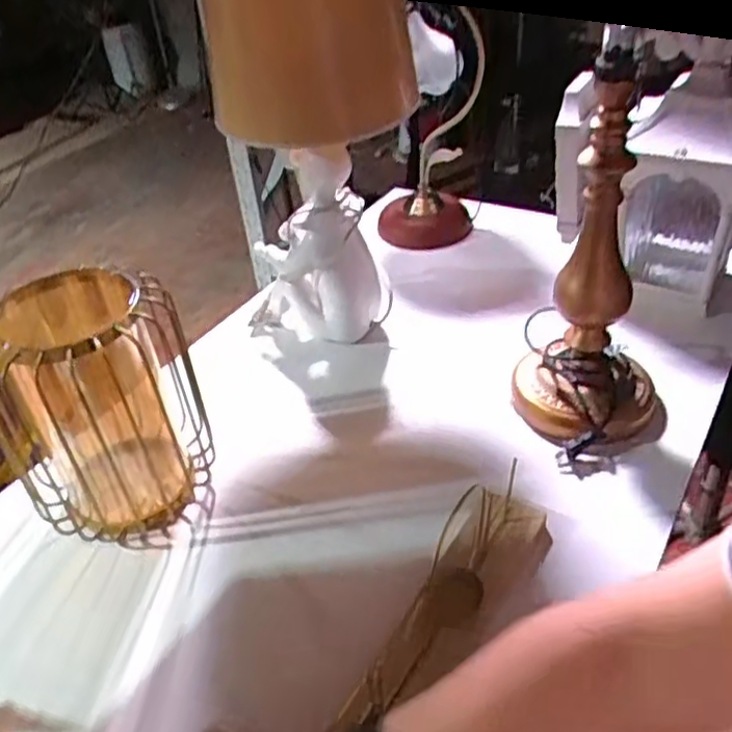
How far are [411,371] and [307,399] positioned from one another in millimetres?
312

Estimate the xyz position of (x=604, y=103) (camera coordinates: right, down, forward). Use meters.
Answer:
(0.245, -0.269, 0.734)

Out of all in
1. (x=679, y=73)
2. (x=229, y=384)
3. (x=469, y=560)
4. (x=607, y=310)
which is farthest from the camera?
(x=229, y=384)

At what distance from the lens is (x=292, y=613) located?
0.73 metres

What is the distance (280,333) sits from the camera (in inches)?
48.59

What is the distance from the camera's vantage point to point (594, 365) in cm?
95.1

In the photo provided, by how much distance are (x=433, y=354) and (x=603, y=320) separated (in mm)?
423

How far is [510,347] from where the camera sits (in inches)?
47.99

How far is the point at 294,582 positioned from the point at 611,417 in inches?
18.52

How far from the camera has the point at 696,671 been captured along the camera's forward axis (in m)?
0.34

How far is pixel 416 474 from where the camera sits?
0.89 metres

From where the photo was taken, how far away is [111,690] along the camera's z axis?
0.72m

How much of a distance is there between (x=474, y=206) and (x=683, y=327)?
1014mm

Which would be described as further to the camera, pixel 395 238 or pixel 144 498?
pixel 395 238

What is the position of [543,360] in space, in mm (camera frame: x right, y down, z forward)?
(259, -8, 1047)

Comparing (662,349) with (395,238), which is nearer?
(662,349)

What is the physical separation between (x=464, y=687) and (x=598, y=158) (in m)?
0.59

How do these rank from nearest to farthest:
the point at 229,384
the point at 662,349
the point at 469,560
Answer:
the point at 469,560 < the point at 662,349 < the point at 229,384

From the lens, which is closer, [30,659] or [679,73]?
[30,659]

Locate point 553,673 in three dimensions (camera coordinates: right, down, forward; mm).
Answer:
(96, 157, 365)

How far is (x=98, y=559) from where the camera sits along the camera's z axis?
0.80 m

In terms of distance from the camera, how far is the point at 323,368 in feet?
3.83

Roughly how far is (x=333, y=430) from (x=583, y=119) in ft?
2.34
